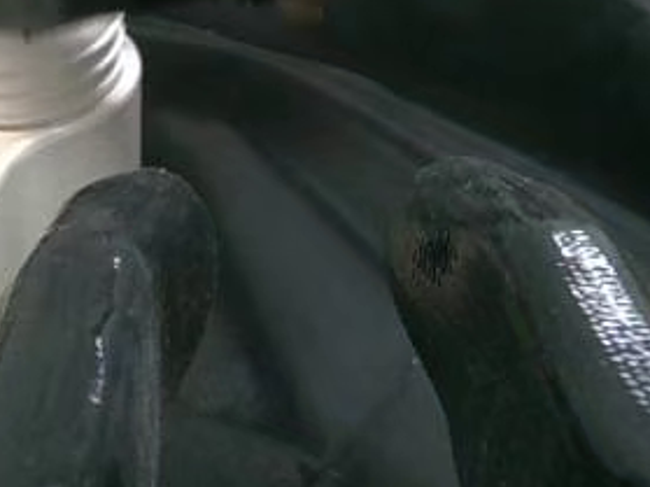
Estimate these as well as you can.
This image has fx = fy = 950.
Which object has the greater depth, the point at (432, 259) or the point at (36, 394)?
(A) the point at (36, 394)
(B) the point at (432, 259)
B

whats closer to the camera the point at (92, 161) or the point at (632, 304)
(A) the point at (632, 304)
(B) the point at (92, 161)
A

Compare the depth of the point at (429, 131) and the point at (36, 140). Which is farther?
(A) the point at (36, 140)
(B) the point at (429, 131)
B

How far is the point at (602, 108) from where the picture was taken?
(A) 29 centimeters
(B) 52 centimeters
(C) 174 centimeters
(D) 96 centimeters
A

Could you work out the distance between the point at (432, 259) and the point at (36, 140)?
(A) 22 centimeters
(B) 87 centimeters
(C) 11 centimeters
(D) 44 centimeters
C

